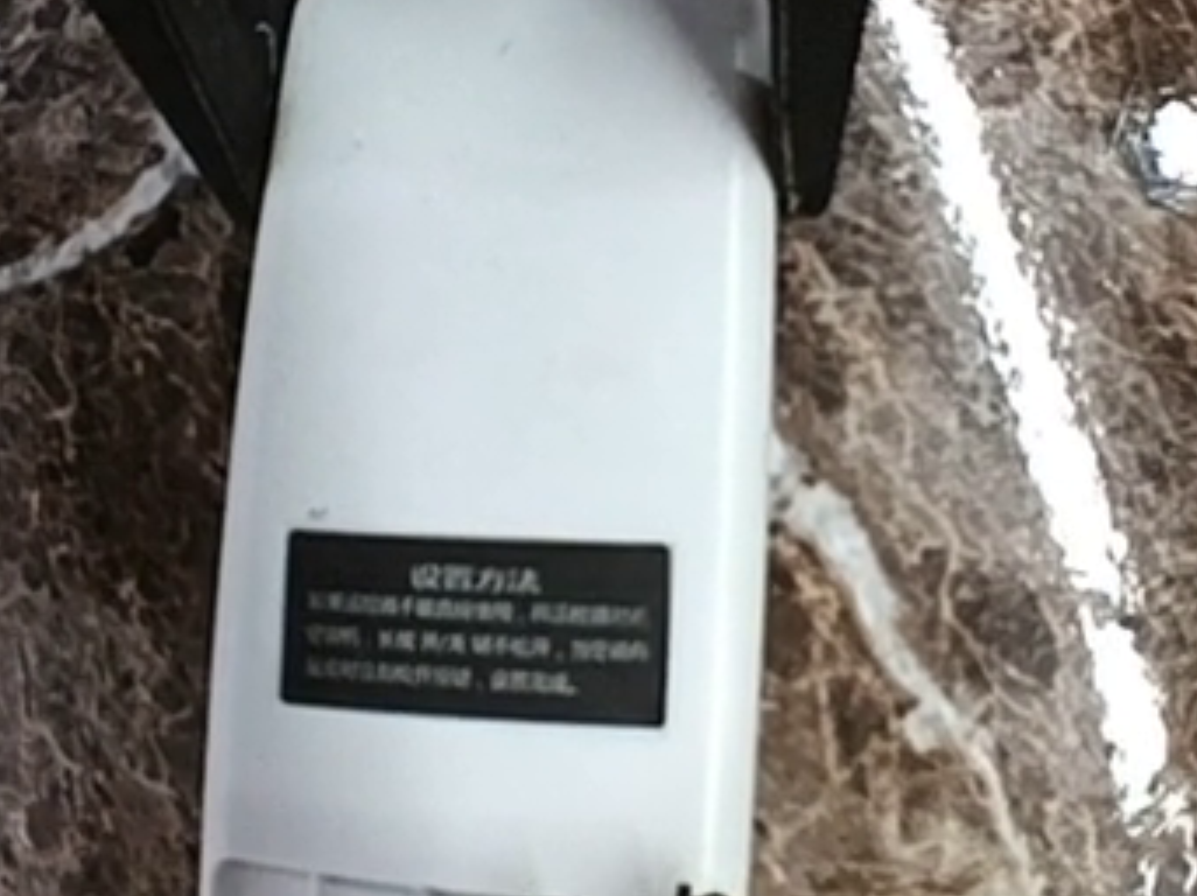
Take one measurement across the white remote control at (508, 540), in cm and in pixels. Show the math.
Actual size ≈ 5.2 cm
Edge pixels: (224, 526), (765, 554)
Size in pixels = √((765 - 224)² + (554 - 526)²) = 542 px
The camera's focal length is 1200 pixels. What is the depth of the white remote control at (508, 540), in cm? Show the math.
Distance from the camera = focal length · actual size / size in pixels = 1200 · 5.2 / 542 = 11.5 cm
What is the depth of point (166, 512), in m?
0.132
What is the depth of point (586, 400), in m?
0.111
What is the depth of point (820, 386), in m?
0.129
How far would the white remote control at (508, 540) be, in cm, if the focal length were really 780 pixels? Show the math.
Distance from the camera = focal length · actual size / size in pixels = 780 · 5.2 / 542 = 7.5 cm
